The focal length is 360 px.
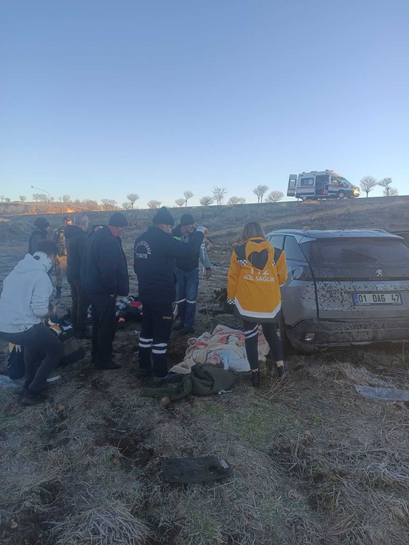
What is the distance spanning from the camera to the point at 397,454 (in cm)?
274

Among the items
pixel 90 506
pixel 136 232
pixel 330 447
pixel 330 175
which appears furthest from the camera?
pixel 330 175

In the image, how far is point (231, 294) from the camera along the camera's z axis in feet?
13.5

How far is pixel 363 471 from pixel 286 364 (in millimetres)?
2023

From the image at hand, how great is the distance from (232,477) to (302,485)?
1.62 ft

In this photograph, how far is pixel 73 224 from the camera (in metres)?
6.14

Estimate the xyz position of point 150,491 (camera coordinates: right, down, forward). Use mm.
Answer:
(-368, 1498, 2443)

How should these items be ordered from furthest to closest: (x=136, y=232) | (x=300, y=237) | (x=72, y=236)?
(x=136, y=232) > (x=72, y=236) > (x=300, y=237)

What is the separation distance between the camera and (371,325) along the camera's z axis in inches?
162

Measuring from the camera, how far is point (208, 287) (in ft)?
30.8

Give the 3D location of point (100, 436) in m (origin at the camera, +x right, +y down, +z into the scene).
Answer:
(-0.91, 1.43, 3.10)

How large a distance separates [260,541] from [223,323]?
4526 millimetres

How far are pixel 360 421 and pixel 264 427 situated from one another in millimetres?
873

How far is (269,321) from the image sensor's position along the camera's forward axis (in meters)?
3.91

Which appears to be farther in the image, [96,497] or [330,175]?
[330,175]

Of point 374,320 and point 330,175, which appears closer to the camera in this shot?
point 374,320

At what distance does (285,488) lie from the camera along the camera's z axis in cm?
248

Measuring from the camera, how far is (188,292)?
6301 millimetres

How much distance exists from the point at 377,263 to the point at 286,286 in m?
1.11

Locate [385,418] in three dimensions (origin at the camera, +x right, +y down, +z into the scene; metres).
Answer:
(1.66, 1.34, 3.28)

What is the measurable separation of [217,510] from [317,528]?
615 mm

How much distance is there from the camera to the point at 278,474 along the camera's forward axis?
8.61ft

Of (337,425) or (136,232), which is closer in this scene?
(337,425)
